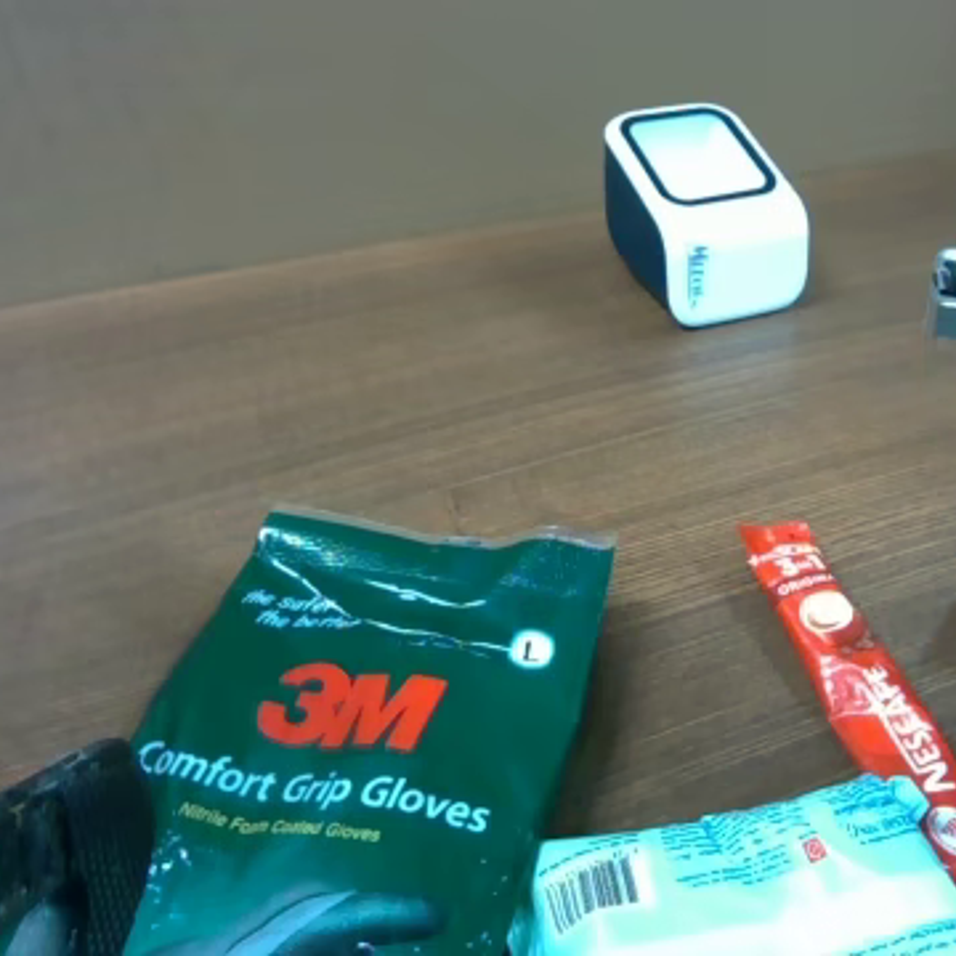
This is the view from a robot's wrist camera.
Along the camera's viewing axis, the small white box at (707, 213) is 46.2 cm out.
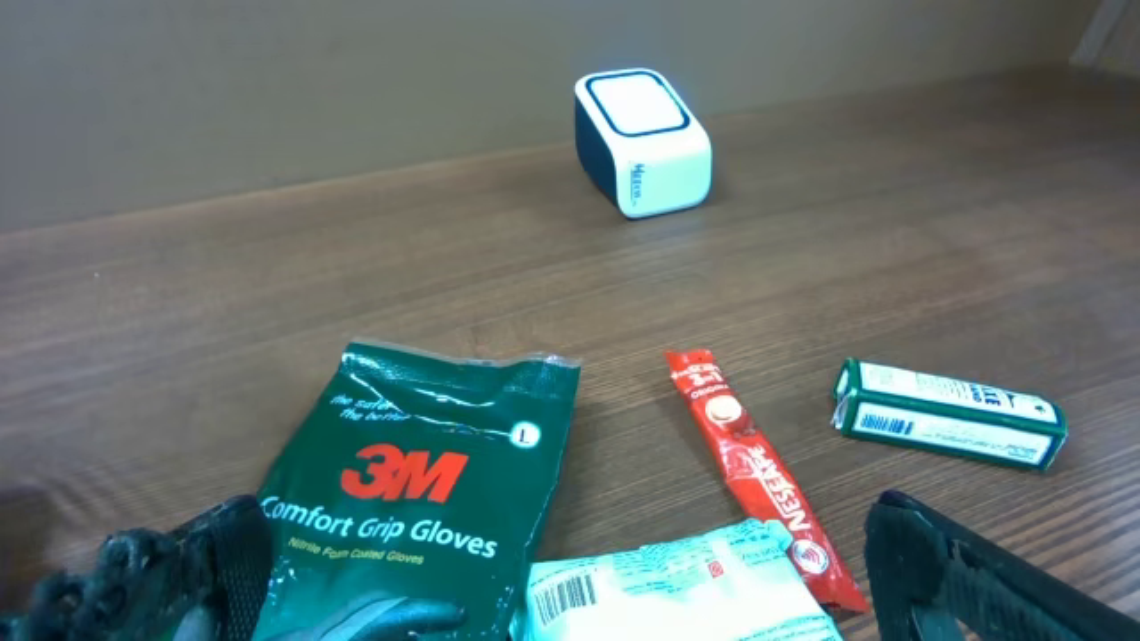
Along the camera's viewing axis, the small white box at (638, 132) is 46.7 cm out.
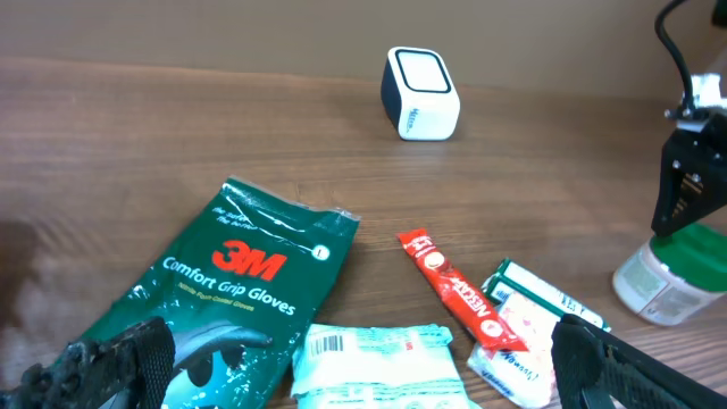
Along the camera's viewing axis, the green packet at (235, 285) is 27.4 cm out.
